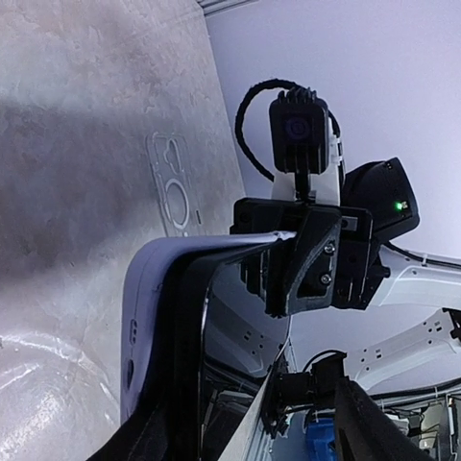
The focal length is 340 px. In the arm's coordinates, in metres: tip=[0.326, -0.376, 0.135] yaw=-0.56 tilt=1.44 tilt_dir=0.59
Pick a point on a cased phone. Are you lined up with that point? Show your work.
Cased phone: pixel (166, 327)
Going straight down, the gripper lands at: (9, 389)
Offset right in the picture: about -0.031 m, after correcting for the viewing angle (in raw pixels, the point is right of the landing spot)
Offset up in the picture: about 0.014 m
Picture right, in the arm's axes = (cos(yaw), sin(yaw)) = (cos(-0.56), sin(-0.56)) = (0.847, -0.531)
Picture up, in the arm's axes = (-sin(yaw), cos(yaw)) = (0.531, 0.847)
Move = offset right * picture right + offset up * picture up = -0.031 * (0.847, -0.531) + 0.014 * (0.531, 0.847) = (-0.019, 0.028) m
Goal = tip + move = (0.326, -0.376) + (-0.019, 0.028) = (0.307, -0.348) m
Length of the move = sqrt((-0.019)^2 + 0.028^2) = 0.034 m
Lined up (within 0.02 m)? 0.034 >= 0.02, so no
